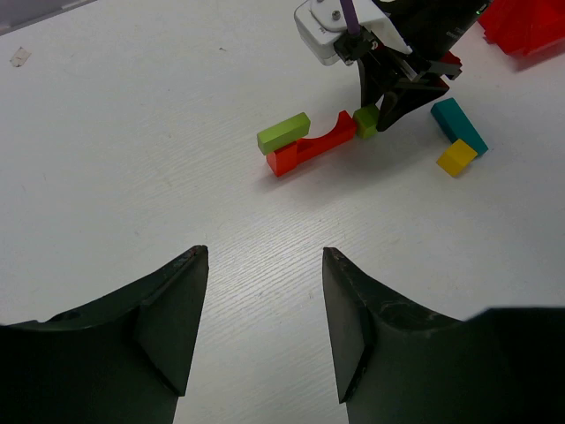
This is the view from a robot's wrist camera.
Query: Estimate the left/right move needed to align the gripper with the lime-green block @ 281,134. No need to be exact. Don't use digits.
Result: One centimetre right
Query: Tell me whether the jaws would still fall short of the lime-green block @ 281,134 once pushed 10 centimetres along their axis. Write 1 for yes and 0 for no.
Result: 1
